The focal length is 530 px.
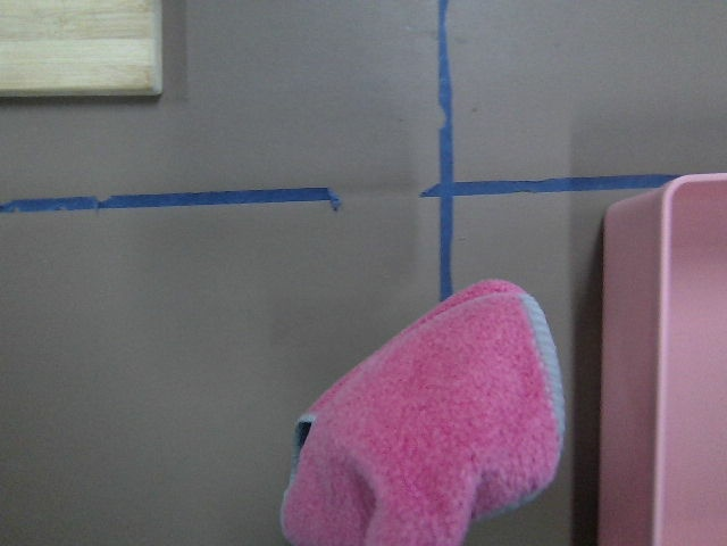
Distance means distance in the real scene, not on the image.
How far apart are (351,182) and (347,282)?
7.7 centimetres

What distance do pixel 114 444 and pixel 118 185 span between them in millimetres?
207

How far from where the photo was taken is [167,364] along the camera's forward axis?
41.7cm

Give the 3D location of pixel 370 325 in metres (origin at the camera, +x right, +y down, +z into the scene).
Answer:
(0.005, 0.042, 0.408)

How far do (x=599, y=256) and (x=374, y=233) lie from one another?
17.0 centimetres

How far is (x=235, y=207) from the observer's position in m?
0.404

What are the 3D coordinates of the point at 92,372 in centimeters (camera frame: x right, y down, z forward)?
(-21.8, 8.1, 42.0)

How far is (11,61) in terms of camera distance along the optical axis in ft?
1.267

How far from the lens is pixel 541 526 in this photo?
1.354 feet

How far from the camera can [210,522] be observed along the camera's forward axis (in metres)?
0.428

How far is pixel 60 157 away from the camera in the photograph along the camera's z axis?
0.406 metres

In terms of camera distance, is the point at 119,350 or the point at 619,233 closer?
the point at 619,233

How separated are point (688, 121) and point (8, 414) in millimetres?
577

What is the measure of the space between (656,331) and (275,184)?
0.900ft

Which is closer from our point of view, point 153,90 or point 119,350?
point 153,90

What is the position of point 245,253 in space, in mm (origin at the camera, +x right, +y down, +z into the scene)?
(-92, -14, 407)

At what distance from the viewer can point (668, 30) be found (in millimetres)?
381

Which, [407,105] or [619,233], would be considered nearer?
[619,233]

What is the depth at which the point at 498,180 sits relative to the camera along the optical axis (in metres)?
0.394

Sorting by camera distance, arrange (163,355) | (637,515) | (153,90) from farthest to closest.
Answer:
(163,355), (153,90), (637,515)

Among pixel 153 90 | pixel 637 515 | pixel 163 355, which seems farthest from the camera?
pixel 163 355

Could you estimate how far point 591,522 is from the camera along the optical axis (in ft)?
1.346

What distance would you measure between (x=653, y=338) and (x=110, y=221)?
0.387 meters
